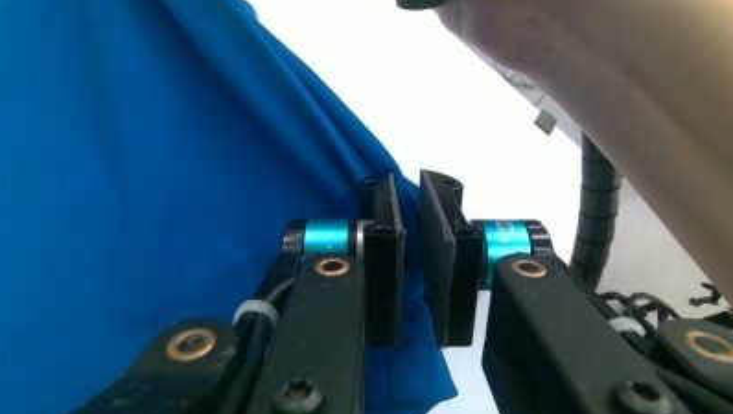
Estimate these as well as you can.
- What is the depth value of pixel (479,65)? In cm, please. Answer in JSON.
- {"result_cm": 38.7}
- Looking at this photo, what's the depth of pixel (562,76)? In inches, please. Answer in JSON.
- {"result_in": 5.7}
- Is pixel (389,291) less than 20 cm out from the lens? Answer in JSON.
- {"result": true}
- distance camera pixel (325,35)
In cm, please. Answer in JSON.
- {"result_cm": 29.0}
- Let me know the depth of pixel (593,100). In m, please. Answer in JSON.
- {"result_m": 0.142}
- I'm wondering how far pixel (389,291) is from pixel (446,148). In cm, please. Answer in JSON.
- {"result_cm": 20.5}
